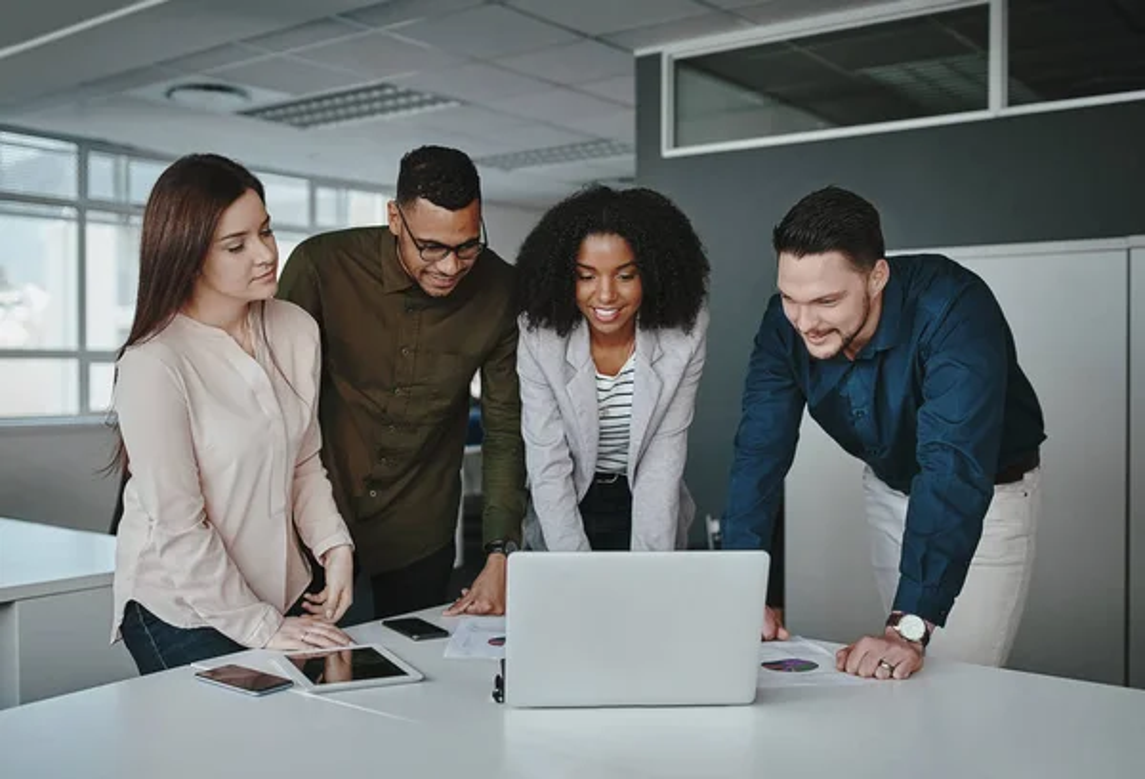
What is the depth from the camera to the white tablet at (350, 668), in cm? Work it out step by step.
Edges: (276, 659), (423, 679)
True size parallel to the image plane ≈ 22.7 cm
Apparent size = √((423 − 276)² + (679 − 659)²) = 148 px
Focal length ≈ 1160 px
Depth = focal length × true size / apparent size = 1160 × 22.7 / 148 = 177.9 cm
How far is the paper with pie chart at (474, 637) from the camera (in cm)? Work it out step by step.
Edges: (447, 640), (505, 640)
True size parallel to the image plane ≈ 9.9 cm
Apparent size = 505 − 447 = 58 px
Depth = focal length × true size / apparent size = 1160 × 9.9 / 58 = 198.0 cm
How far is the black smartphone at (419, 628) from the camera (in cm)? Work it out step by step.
Edges: (381, 621), (449, 634)
True size parallel to the image plane ≈ 12.2 cm
Apparent size = √((449 − 381)² + (634 − 621)²) = 69 px
Depth = focal length × true size / apparent size = 1160 × 12.2 / 69 = 205.1 cm
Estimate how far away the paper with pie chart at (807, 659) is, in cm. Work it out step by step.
Edges: (757, 685), (868, 682)
True size parallel to the image plane ≈ 17.6 cm
Apparent size = √((868 − 757)² + (685 − 682)²) = 111 px
Depth = focal length × true size / apparent size = 1160 × 17.6 / 111 = 183.9 cm
